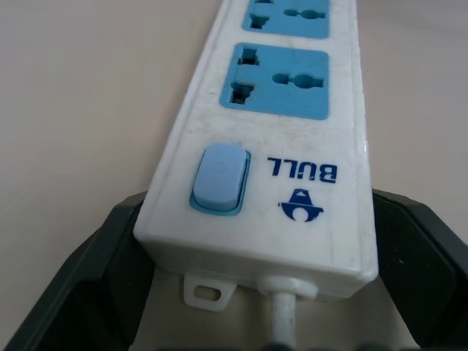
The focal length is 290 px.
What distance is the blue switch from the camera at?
approximately 2.9 in
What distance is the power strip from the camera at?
approximately 2.9 in
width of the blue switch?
approximately 0.5 in
